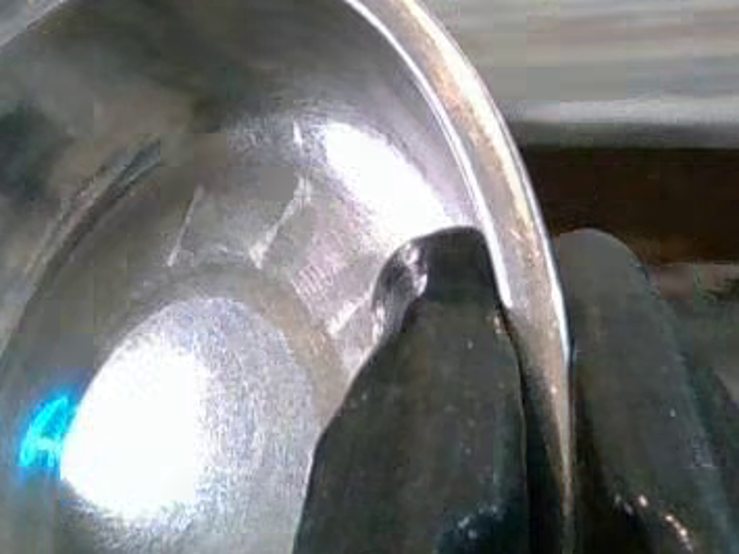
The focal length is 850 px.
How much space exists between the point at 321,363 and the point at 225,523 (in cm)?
3.0

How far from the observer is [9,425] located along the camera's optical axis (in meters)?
0.175

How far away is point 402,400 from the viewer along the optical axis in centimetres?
6.7

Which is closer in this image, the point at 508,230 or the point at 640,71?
the point at 508,230

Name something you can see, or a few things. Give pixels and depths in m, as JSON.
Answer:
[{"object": "steel bowl", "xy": [159, 419], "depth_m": 0.157}]

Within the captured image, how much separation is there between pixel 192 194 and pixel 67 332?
0.127 feet

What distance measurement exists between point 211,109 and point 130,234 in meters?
0.032

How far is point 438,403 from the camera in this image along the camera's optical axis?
0.065 m

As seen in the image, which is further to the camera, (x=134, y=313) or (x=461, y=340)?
(x=134, y=313)

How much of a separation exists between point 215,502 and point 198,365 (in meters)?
0.025

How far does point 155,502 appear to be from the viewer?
15.1cm

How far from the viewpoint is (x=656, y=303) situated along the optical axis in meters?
0.078

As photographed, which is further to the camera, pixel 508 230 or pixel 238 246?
pixel 238 246

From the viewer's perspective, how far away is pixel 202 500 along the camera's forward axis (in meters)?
0.144

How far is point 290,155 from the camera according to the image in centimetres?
14.9

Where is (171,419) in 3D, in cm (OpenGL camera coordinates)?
(-3.5, -2.5, -15.4)

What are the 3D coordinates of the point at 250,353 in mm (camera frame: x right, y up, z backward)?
(-20, -13, -147)

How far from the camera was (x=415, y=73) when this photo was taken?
93 millimetres
